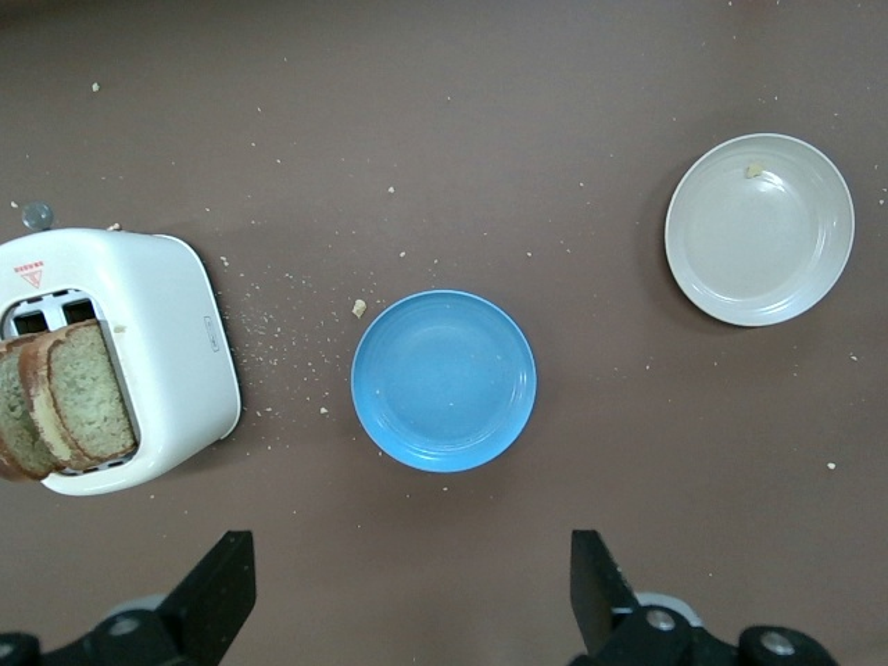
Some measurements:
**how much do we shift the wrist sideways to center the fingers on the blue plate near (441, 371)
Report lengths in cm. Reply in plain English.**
0.2 cm right, approximately.

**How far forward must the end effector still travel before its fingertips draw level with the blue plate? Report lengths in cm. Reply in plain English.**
42.6 cm ahead.

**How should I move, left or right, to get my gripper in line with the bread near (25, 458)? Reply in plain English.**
Left, no doubt.

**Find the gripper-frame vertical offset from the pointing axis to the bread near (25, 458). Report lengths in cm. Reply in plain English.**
It's 4.5 cm down.

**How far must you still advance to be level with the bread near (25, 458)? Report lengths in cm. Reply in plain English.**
I'd say 22.2 cm.

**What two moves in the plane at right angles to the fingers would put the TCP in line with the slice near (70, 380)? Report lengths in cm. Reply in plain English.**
Adjust 26.9 cm left and 1.1 cm up.

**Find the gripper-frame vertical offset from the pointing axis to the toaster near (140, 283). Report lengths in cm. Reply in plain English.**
You need 8.3 cm up.

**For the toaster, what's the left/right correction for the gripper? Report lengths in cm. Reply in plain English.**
25.0 cm left, more or less.

